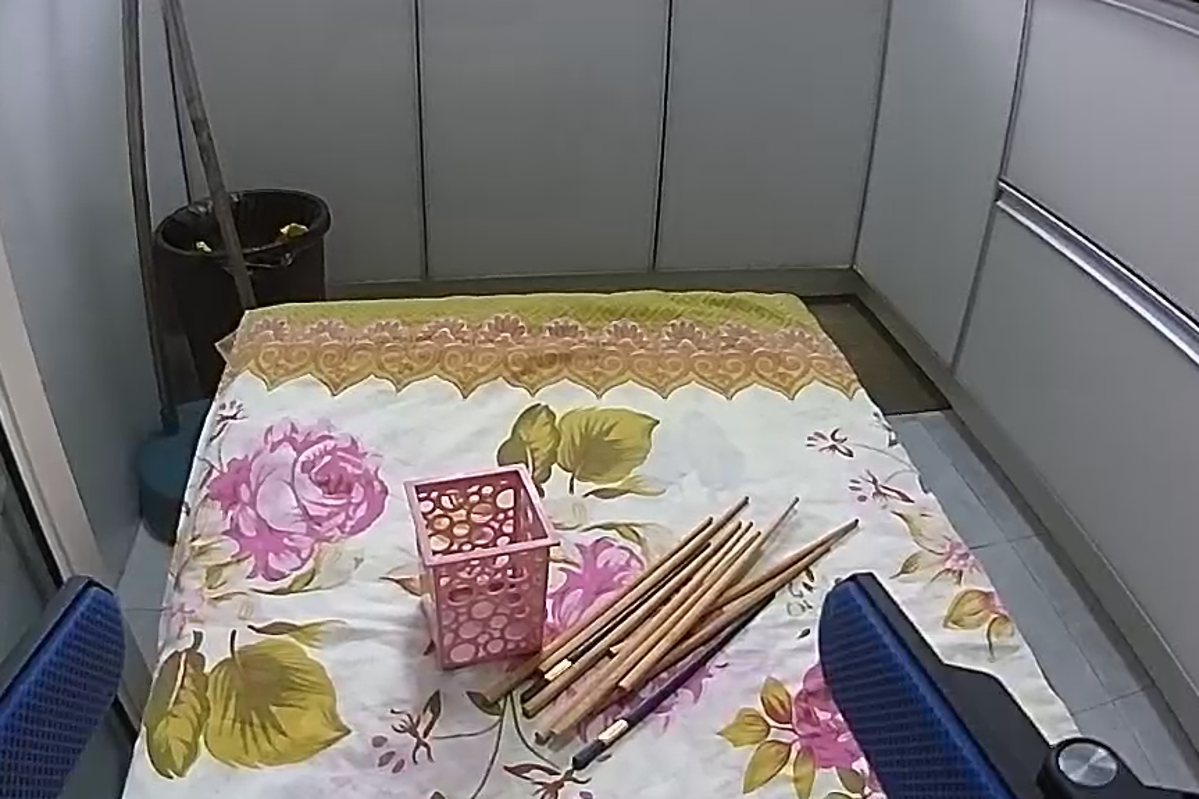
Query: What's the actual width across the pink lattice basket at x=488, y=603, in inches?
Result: 2.8 in
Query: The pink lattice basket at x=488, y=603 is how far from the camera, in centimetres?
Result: 48.7 cm
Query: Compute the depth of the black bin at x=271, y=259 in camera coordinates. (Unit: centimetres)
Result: 110.6 cm
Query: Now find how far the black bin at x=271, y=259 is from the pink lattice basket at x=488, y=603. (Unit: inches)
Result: 28.7 in
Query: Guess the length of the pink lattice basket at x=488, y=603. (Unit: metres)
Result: 0.118 m
